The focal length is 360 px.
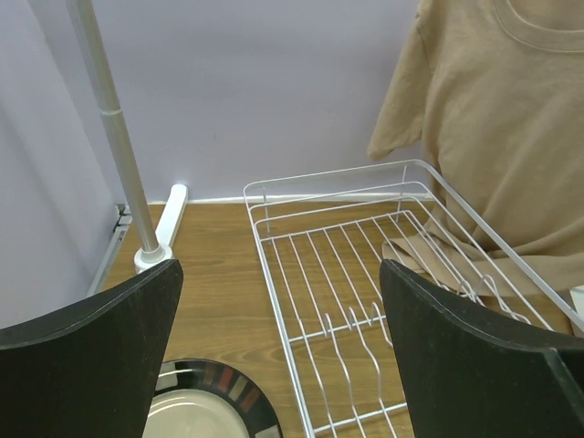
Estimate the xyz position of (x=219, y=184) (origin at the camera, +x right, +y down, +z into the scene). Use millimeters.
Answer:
(-144, -74, 687)

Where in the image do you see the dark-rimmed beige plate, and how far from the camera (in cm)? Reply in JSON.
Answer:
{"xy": [210, 397], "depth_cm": 40.2}

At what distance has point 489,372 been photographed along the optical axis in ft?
0.220

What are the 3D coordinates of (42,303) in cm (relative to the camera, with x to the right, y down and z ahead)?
(-33.3, 10.6, 46.8)

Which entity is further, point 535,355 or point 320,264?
point 320,264

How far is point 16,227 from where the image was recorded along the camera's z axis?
427 millimetres

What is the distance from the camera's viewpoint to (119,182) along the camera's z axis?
67.3 cm

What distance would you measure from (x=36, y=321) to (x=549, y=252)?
1.614ft

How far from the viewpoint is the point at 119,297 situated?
102 mm

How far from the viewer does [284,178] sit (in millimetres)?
682

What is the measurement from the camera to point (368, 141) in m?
0.641

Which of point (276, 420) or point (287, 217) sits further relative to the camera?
point (287, 217)

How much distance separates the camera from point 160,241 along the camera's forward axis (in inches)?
22.41

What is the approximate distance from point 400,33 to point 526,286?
0.393 m

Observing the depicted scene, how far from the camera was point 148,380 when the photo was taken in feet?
0.385

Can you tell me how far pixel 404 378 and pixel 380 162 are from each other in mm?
584

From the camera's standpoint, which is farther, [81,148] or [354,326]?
[81,148]

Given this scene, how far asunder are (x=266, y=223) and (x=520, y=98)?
403 mm
